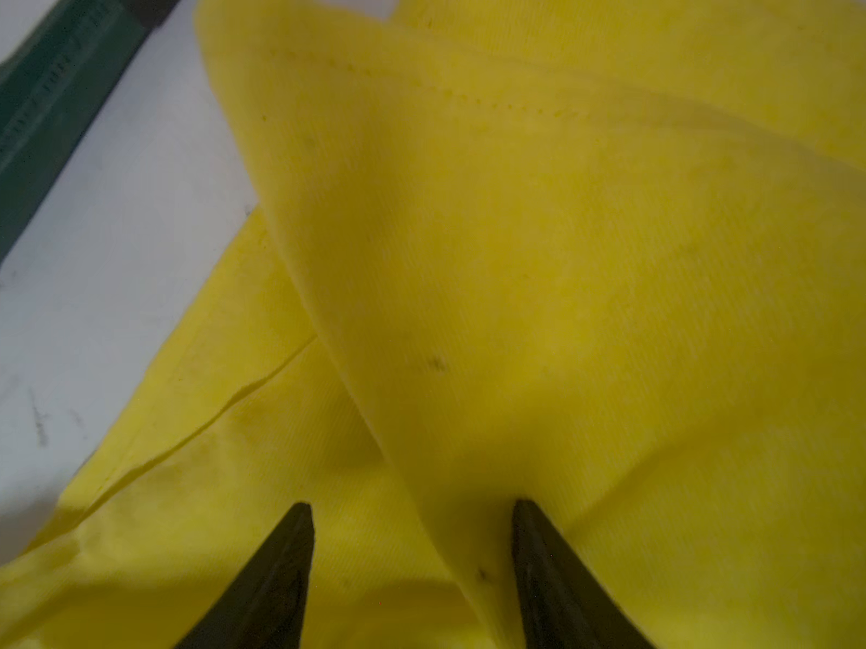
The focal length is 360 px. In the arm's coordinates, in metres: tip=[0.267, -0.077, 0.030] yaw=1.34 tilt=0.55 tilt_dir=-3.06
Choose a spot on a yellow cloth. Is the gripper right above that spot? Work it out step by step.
Yellow cloth: at (563, 285)
Going straight down, the gripper lands at: (415, 503)
Offset right in the picture ~ 0.041 m
Offset up in the picture ~ 0.058 m
Picture right, in the arm's axes = (cos(yaw), sin(yaw)) = (cos(1.34), sin(1.34)) = (0.229, 0.973)
Picture up, in the arm's axes = (-sin(yaw), cos(yaw)) = (-0.973, 0.229)
Move = offset right * picture right + offset up * picture up = 0.041 * (0.229, 0.973) + 0.058 * (-0.973, 0.229) = (-0.047, 0.053) m
Target = tip + move = (0.267, -0.077) + (-0.047, 0.053) = (0.220, -0.024) m
Length of the move = sqrt((-0.047)**2 + 0.053**2) = 0.071 m
Lined up (within 0.02 m)? 0.071 >= 0.02, so no
